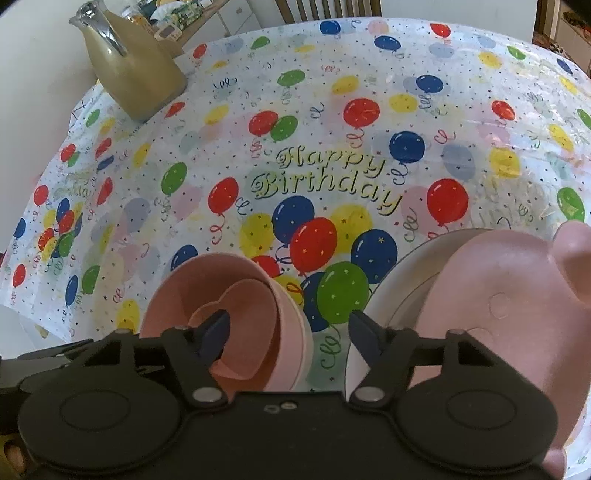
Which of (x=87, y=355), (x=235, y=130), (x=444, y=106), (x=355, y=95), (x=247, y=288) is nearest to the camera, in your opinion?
(x=87, y=355)

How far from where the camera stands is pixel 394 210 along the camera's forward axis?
245mm

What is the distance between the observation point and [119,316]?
297 mm

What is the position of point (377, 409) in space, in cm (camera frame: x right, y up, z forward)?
(1.9, -3.5, 5.1)

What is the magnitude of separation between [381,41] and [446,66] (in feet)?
0.418

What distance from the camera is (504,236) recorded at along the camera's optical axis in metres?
0.159

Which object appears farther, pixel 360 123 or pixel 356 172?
pixel 360 123

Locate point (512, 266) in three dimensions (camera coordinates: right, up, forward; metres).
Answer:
(0.171, -0.012, 0.160)

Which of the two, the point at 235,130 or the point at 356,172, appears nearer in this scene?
the point at 356,172

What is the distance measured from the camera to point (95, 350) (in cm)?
6.9

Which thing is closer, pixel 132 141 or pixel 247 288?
pixel 247 288

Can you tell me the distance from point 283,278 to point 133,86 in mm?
450

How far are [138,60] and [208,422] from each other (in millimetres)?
541

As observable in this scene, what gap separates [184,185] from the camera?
1.113 feet

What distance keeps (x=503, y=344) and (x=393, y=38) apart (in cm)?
48.0

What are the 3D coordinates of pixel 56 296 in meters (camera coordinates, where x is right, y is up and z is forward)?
(-0.414, -0.080, 0.353)

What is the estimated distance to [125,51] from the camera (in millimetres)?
296

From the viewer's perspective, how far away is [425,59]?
1.016ft

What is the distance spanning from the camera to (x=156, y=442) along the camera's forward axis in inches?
1.50

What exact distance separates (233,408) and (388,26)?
58.5cm

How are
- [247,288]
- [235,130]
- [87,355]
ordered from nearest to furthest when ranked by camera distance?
[87,355] → [247,288] → [235,130]

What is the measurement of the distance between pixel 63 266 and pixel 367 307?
1.648 ft

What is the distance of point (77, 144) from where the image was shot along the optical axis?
460mm
